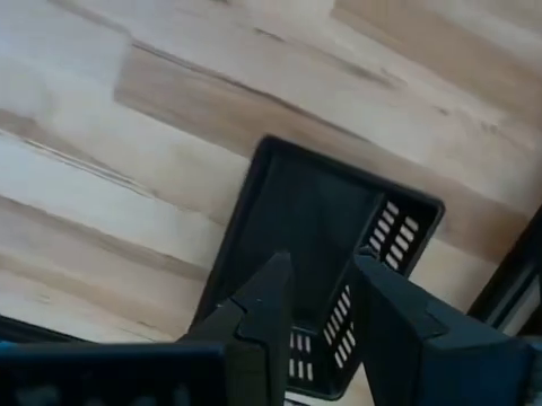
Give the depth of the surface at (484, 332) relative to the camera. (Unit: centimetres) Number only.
6.0

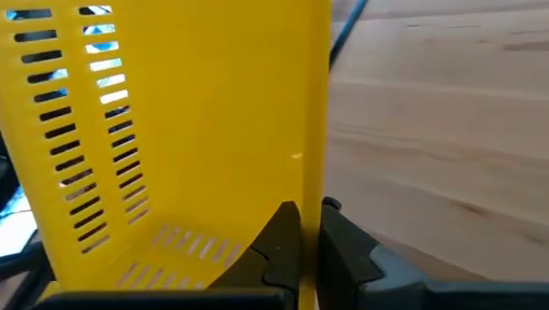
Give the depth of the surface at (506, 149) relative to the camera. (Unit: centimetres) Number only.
24.6

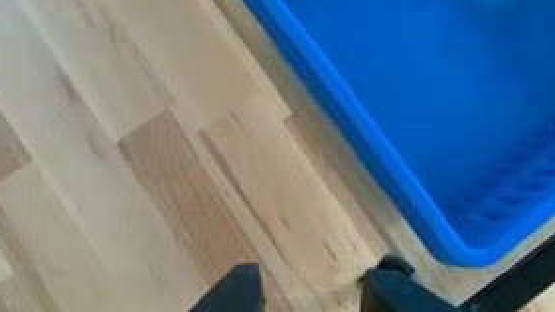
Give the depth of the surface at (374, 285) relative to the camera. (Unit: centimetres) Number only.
9.7

